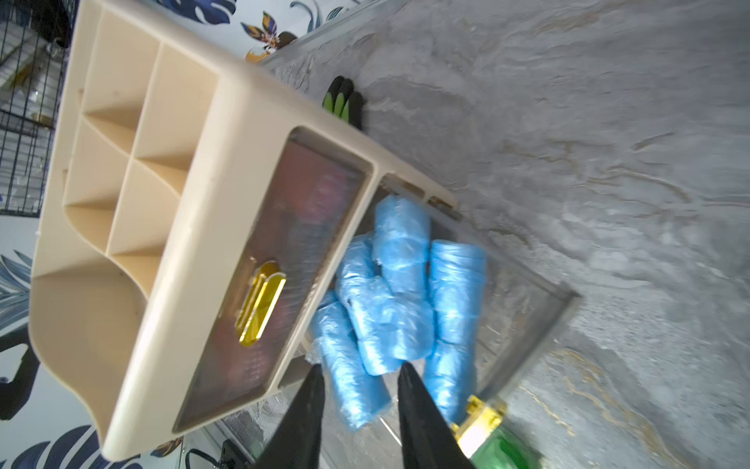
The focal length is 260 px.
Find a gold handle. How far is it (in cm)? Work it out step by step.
Pixel: (269, 279)
Endpoints: (241, 344), (276, 263)
Size in the image = sqrt((276 - 241)^2 + (344 - 263)^2) = 88 px
Physical size ≈ 4.8 cm
Distance = focal length * physical size / size in the image = 260 * 4.8 / 88 = 14.2 cm
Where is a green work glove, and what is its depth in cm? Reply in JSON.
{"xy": [342, 101], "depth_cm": 39.2}
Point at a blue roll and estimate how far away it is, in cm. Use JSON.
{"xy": [363, 399], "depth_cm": 20.3}
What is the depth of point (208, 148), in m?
0.102
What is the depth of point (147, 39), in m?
0.145
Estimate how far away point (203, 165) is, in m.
0.104
